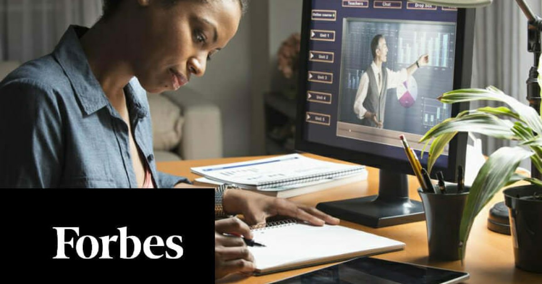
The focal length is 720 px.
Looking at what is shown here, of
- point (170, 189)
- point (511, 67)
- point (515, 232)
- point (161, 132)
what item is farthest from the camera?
point (161, 132)

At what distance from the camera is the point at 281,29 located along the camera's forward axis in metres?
4.04

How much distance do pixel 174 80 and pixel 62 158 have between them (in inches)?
8.4

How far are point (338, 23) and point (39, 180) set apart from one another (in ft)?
2.14

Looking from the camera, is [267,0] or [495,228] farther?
[267,0]

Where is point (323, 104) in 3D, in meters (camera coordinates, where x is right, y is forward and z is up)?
(0.10, 1.43, 0.08)

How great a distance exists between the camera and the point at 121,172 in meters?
1.16

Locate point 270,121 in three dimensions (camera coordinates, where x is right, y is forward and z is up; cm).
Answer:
(0, 406, 12)

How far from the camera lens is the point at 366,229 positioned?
1.23m

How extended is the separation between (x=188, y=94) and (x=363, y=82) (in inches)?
95.0

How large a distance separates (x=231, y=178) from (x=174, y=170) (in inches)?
9.8

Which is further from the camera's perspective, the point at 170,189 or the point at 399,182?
the point at 399,182

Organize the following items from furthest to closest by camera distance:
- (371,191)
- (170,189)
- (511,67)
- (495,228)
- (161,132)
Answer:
(161,132), (511,67), (371,191), (495,228), (170,189)

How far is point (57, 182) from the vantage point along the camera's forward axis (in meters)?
1.05

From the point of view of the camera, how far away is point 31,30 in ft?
12.9

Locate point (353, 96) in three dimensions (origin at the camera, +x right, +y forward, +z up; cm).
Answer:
(16, 135, 9)

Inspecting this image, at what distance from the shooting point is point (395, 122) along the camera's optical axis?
1269 millimetres

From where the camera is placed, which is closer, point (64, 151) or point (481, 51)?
point (64, 151)

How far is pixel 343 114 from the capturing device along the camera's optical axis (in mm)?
1382

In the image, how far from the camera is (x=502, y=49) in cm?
235

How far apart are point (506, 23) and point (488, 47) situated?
0.39 feet

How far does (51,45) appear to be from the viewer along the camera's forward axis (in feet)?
13.1

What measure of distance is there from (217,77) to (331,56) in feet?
9.70
